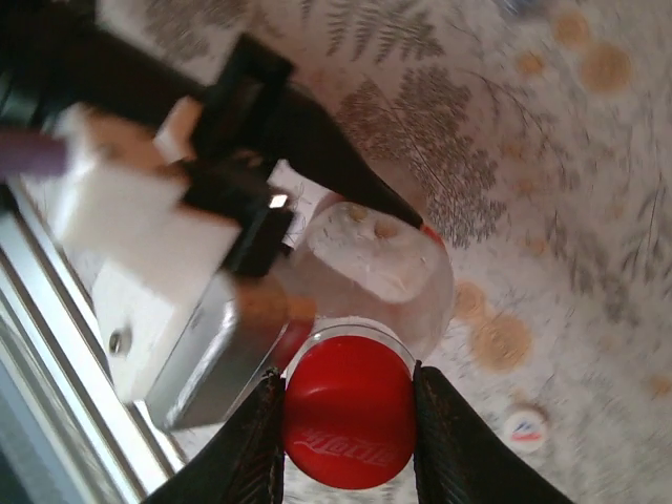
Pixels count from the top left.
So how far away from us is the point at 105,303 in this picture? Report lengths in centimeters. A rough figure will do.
About 10 cm.
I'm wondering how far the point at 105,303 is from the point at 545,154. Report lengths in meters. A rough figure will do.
About 0.31 m.
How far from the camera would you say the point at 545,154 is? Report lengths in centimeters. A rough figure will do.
About 31 cm.
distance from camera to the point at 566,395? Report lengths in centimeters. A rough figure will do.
About 31 cm.
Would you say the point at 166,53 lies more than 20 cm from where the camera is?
Yes.
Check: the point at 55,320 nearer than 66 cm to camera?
Yes.
